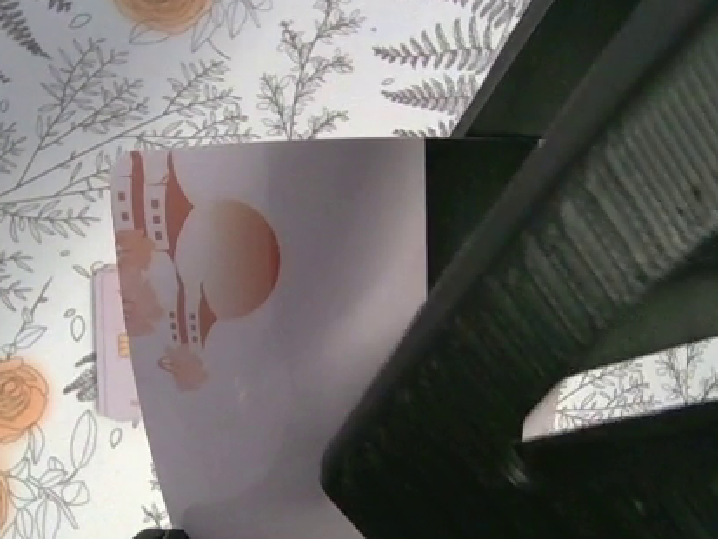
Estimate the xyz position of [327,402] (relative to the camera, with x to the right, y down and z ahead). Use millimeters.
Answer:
(-3, 15, 82)

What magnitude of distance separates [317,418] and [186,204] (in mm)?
27

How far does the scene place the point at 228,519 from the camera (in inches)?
3.39

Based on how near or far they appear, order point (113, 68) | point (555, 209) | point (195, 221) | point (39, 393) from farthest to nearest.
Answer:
1. point (113, 68)
2. point (39, 393)
3. point (195, 221)
4. point (555, 209)

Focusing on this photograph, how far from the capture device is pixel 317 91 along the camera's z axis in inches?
12.47

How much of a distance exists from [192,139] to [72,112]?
4.7 centimetres

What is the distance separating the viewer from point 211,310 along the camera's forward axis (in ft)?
0.271

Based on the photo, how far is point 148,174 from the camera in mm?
82

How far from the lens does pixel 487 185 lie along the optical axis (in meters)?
0.081

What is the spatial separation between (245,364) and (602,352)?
4.4 centimetres

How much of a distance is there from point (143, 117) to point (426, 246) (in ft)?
0.795

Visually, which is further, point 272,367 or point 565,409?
point 565,409

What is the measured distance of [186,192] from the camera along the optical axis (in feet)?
0.265

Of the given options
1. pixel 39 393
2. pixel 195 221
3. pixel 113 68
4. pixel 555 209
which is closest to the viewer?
pixel 555 209

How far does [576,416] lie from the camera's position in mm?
314

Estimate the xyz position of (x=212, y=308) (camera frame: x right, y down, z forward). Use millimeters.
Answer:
(-16, 4, 82)

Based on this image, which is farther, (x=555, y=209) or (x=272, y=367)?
(x=272, y=367)

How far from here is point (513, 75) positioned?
8.4 cm

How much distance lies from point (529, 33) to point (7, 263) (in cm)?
24.1

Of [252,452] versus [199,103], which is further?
[199,103]

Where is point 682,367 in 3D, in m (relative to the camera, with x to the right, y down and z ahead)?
(0.141, 0.043, 0.330)

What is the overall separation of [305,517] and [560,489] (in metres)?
0.035

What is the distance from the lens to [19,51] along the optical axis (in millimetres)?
290
